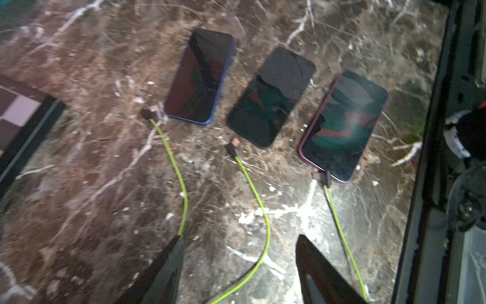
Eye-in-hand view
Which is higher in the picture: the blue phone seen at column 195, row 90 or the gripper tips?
the blue phone seen at column 195, row 90

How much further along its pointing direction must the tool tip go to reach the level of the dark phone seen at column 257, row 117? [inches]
6.4 in

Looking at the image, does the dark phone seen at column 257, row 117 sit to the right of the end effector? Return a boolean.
true

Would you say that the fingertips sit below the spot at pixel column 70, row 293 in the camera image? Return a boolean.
false

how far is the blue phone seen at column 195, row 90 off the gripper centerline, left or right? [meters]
0.063 m to the left

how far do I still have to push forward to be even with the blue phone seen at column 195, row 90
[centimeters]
19.1 cm

